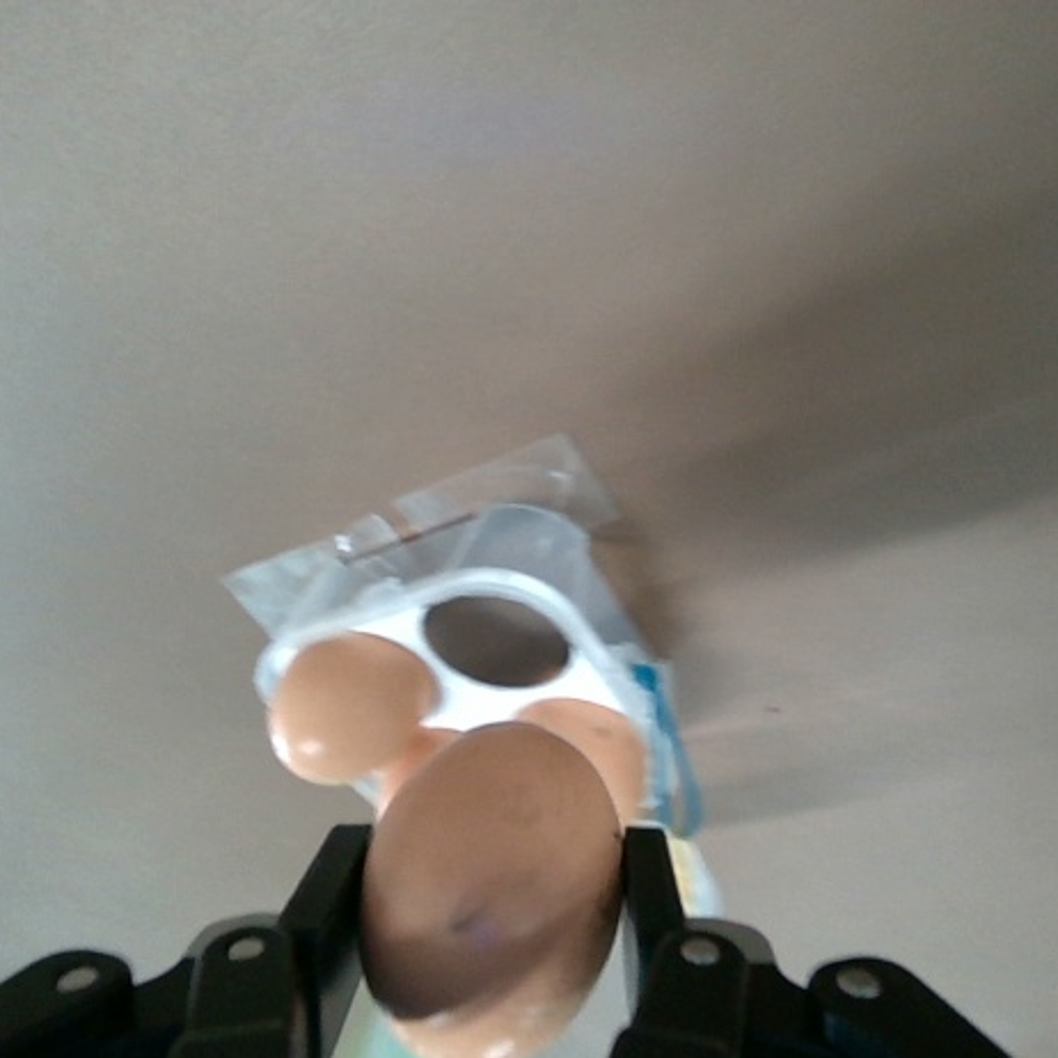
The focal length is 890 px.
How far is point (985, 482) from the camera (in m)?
0.21
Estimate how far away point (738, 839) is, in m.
0.33
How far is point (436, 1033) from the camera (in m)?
0.12
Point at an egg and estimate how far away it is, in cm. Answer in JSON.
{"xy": [491, 882], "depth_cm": 12.7}
